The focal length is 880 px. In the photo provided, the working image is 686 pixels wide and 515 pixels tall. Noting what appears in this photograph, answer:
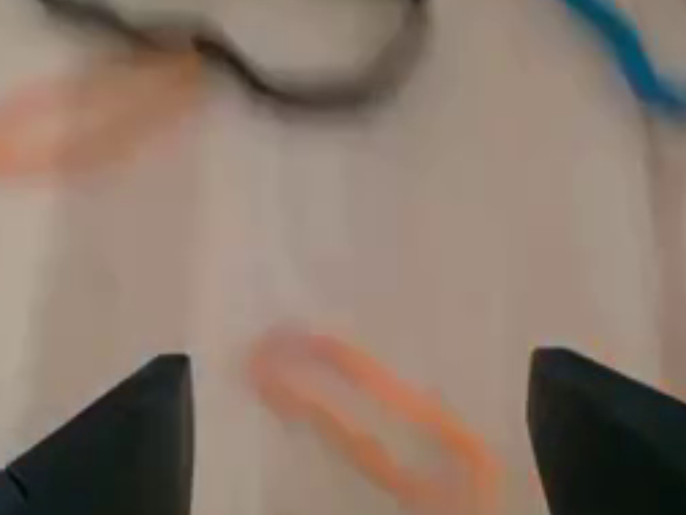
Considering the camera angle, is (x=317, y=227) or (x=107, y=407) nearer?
(x=107, y=407)

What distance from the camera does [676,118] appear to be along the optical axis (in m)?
0.29

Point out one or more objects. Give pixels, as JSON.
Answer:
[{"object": "small orange band", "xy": [377, 418]}]

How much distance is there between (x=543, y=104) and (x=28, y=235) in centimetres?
16.9

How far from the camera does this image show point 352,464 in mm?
250

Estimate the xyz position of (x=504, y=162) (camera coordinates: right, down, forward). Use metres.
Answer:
(0.050, -0.030, 0.282)

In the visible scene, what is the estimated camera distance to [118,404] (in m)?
0.09

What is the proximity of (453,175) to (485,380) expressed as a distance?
0.212 ft

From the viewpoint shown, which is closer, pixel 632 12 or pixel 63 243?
pixel 63 243

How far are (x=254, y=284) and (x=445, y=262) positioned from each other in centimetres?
5.8

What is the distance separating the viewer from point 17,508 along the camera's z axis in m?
0.07

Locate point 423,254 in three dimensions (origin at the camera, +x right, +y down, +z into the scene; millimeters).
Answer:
(24, -1, 271)

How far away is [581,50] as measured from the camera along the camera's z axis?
297mm

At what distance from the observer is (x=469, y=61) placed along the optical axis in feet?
0.96

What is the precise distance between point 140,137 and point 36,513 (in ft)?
0.73

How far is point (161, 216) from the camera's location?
0.27 metres

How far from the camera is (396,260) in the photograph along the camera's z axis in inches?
10.61

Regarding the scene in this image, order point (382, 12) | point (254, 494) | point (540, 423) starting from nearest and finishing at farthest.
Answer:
1. point (540, 423)
2. point (254, 494)
3. point (382, 12)
